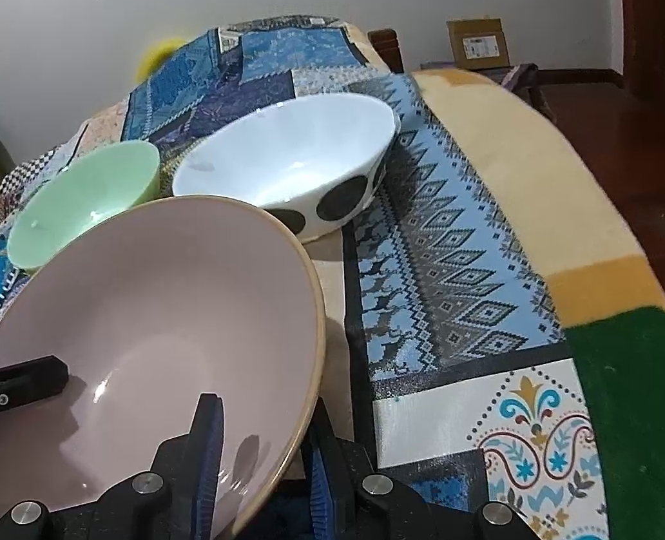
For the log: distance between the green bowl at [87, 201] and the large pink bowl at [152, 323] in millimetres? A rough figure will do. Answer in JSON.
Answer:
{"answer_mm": 207}
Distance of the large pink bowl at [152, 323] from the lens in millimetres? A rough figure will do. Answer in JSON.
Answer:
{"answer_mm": 174}
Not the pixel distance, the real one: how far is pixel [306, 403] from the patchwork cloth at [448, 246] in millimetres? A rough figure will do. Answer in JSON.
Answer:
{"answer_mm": 125}
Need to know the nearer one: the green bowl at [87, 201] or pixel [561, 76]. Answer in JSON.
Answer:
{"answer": "green bowl at [87, 201]"}
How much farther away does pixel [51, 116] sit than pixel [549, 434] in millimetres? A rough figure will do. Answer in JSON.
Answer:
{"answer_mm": 1195}
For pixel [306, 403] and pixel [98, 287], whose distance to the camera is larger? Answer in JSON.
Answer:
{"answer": "pixel [98, 287]"}
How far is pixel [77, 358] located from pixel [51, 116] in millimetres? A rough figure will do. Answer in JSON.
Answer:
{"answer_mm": 1720}
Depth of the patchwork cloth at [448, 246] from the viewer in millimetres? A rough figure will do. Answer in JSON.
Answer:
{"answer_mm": 194}
